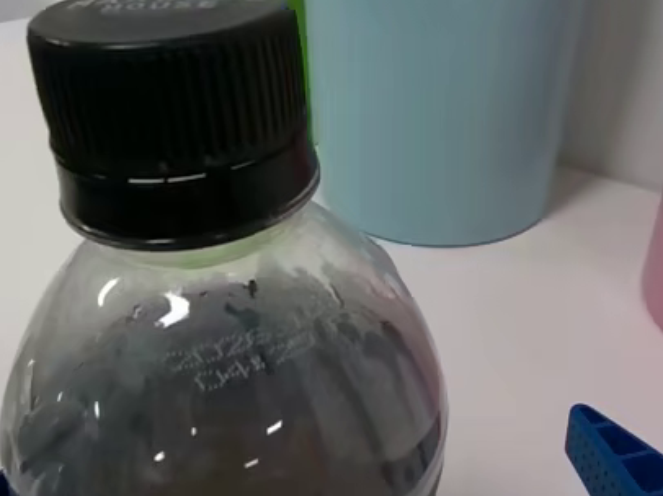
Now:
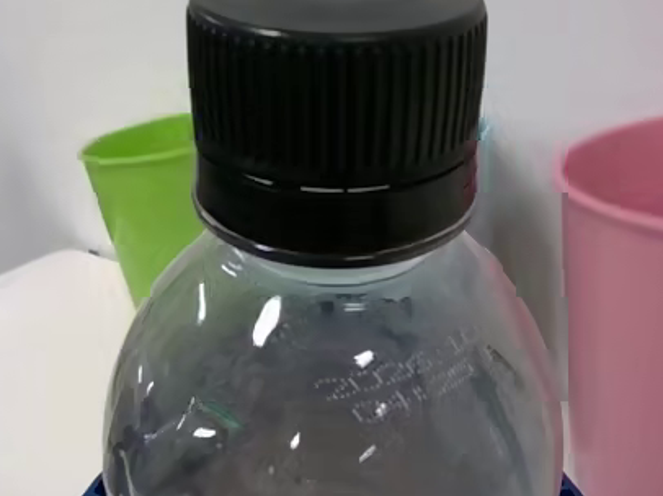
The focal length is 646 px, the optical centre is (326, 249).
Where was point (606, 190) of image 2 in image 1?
out of view
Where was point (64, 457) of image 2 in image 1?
[34, 184]
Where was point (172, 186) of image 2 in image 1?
out of view
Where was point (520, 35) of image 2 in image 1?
out of view
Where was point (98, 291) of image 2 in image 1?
hidden
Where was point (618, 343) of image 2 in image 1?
out of view
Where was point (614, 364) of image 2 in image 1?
out of view
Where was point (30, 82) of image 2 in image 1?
out of view
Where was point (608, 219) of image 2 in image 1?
out of view
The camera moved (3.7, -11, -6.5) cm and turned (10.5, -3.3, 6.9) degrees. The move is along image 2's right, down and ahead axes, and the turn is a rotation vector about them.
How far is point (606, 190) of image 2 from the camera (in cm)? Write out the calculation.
Same point in image 1: out of view, so can't triangulate
Depth by eye ~ 32.7 cm
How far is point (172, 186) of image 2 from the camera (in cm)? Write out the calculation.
Same point in image 1: out of view, so can't triangulate
Depth by eye ~ 45.8 cm
